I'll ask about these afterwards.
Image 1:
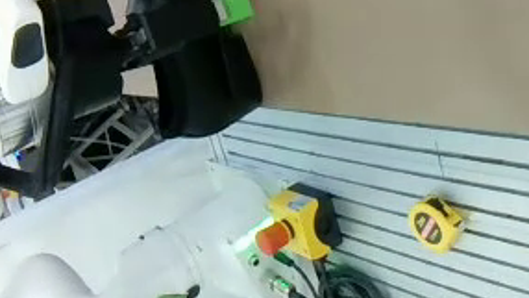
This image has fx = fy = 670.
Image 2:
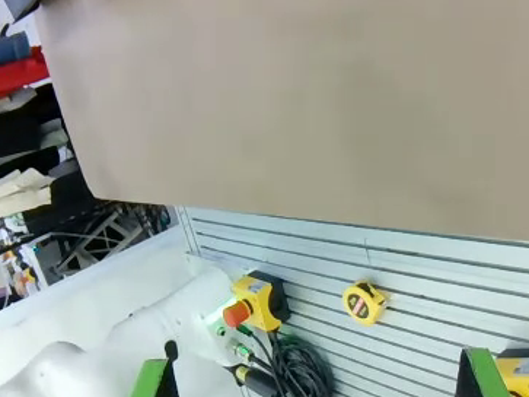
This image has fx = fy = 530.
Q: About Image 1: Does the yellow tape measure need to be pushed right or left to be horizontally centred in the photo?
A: left
